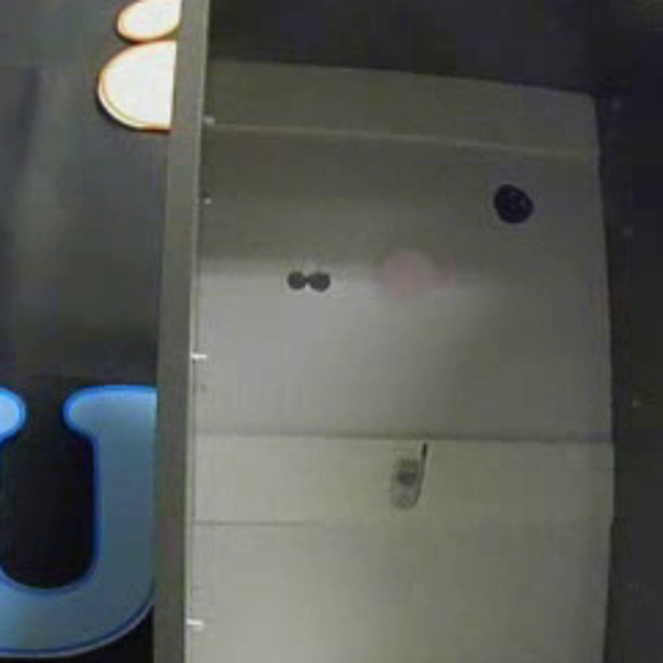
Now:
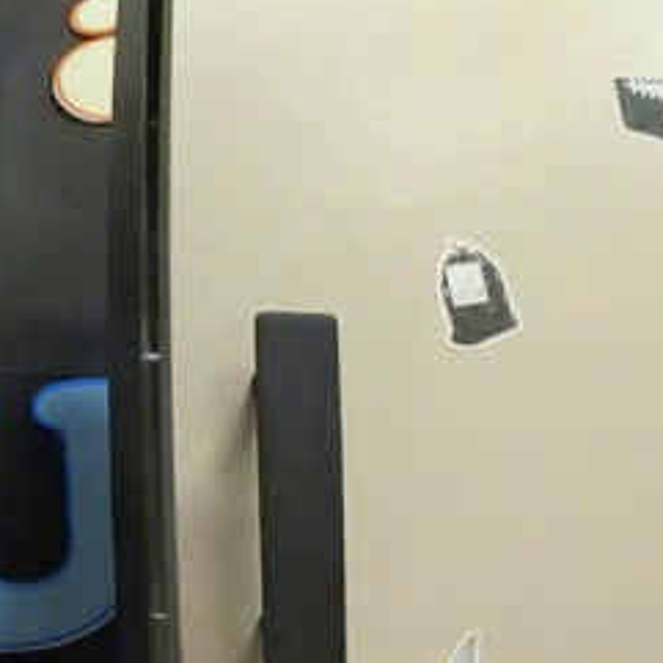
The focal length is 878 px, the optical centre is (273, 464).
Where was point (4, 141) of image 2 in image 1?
[46, 143]
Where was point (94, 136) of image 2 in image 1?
[138, 140]
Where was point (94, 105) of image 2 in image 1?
[142, 108]
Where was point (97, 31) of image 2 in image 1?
[145, 36]
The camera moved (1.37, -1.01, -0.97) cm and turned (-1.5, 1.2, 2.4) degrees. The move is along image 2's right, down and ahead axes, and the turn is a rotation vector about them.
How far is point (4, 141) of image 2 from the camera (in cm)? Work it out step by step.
Same point in image 1: (46, 143)
Lens distortion: too large to triangulate
Depth ≈ 87.7 cm
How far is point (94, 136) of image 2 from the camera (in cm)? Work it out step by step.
Same point in image 1: (138, 140)
Lens distortion: too large to triangulate
Depth ≈ 90.3 cm
